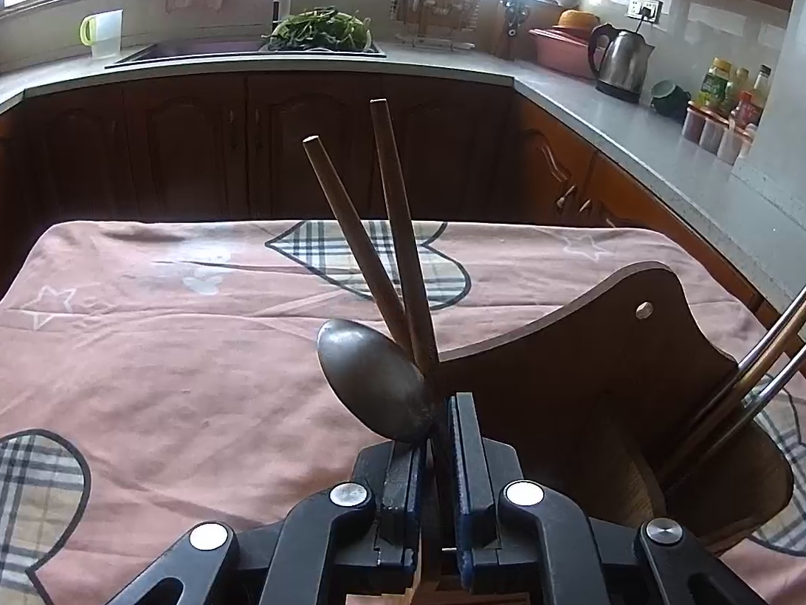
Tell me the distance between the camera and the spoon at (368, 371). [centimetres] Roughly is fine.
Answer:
10 cm.
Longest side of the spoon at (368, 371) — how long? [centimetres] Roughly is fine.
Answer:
4 cm.
